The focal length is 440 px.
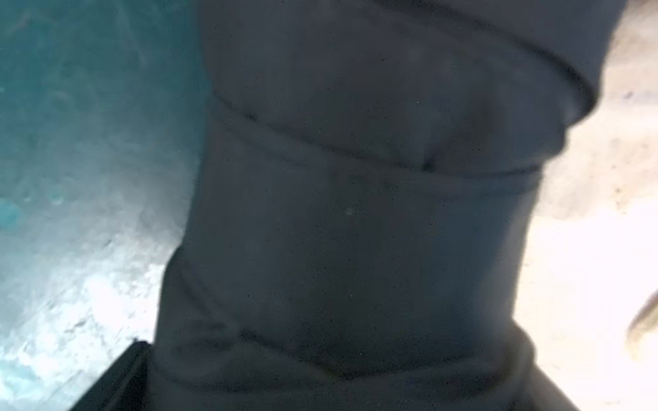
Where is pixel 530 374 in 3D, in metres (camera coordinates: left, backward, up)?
(-0.037, -0.089, -0.028)

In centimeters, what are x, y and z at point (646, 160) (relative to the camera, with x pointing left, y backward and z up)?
(-8.0, -11.4, 1.1)

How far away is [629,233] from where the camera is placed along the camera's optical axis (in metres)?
0.123

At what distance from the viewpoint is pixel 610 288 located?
129mm

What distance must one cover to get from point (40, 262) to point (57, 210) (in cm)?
1.5

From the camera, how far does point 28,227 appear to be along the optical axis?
0.108 meters

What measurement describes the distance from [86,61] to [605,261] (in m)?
0.141

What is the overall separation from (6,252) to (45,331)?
0.076 feet

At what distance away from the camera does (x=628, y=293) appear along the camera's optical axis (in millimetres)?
130

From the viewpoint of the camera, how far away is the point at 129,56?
0.310ft

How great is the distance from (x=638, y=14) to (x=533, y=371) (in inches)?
2.92

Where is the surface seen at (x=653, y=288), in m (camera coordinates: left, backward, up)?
(-0.088, -0.129, -0.020)

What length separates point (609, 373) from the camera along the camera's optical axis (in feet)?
0.462

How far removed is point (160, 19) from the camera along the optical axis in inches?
3.63

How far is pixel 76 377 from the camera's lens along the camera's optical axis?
127 millimetres

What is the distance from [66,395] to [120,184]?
0.205 ft

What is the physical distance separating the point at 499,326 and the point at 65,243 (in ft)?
0.336

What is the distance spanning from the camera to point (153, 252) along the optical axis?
114mm
